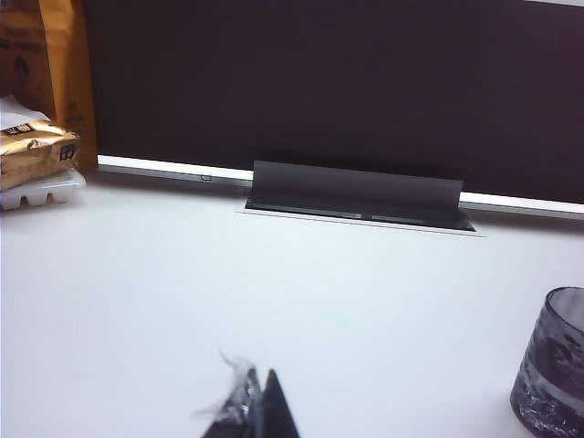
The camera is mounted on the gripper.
<question>Please find the distance between the cup at (x=553, y=365) and the gripper's fingertips. Give it in cm. Number only.</question>
<answer>28.1</answer>
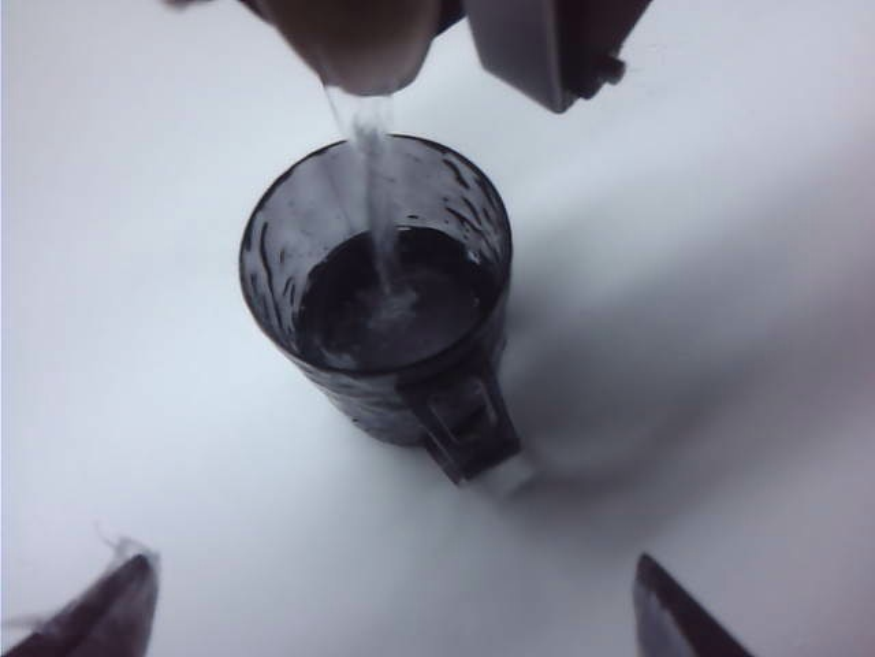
<question>Please find the distance between the stream at (x=372, y=179) and the gripper's fingertips. Give it in cm. Number only.</question>
<answer>13.6</answer>
